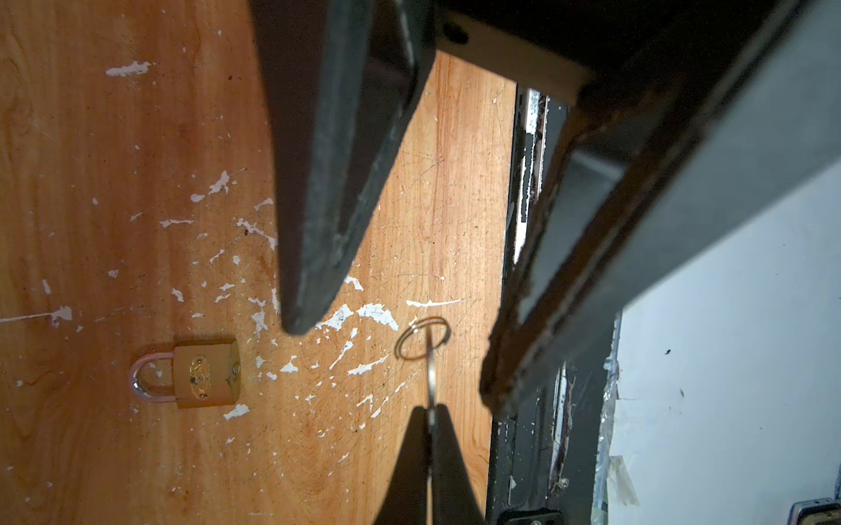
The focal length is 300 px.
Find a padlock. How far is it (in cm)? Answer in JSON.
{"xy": [206, 365], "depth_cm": 22.5}
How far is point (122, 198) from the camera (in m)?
0.22
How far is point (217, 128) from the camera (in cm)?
22.3
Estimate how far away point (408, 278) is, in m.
0.26
